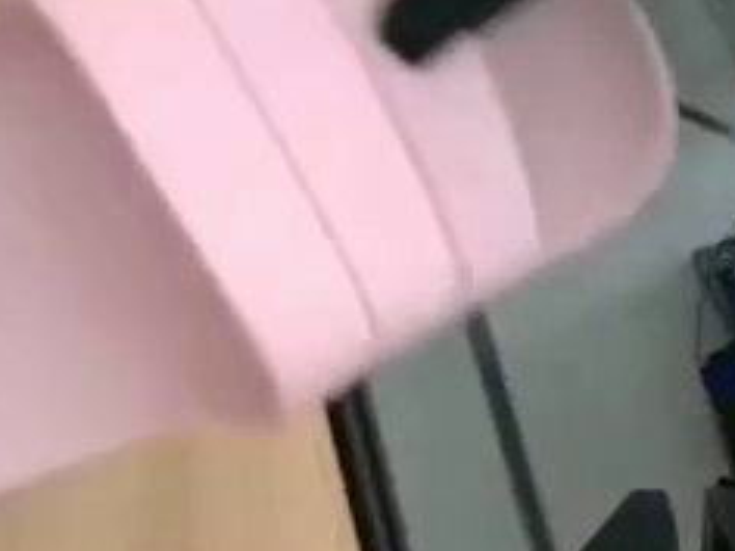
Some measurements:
* **the hanging slide at [54, 259] camera range:** 20.4 cm
* **the point at [337, 502] distance to camera:** 43.3 cm
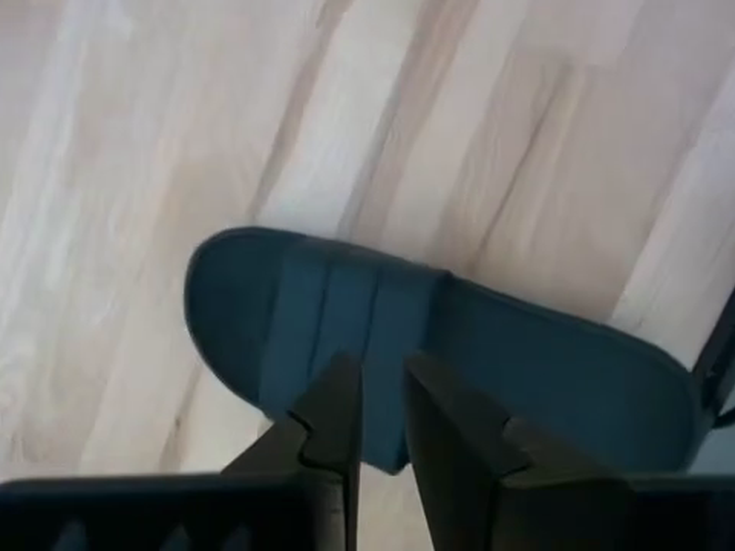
* **the strap at [354, 306] camera range:** 20.4 cm
* **the point at [323, 262] distance to camera:** 21.2 cm
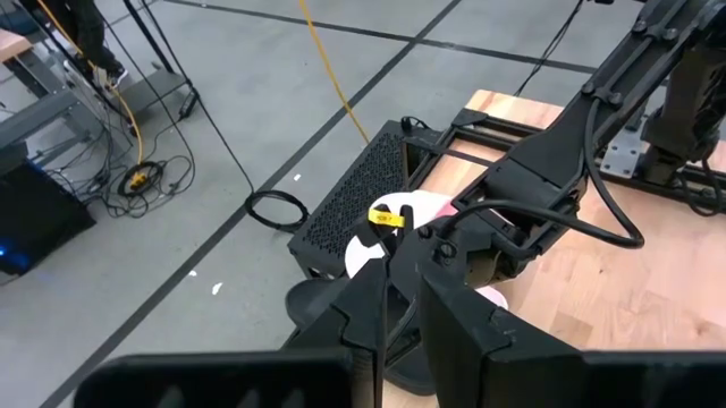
* **the yellow tag at [389, 215] camera range:** 39.8 cm
* **the point at [453, 375] distance to camera:** 7.4 cm
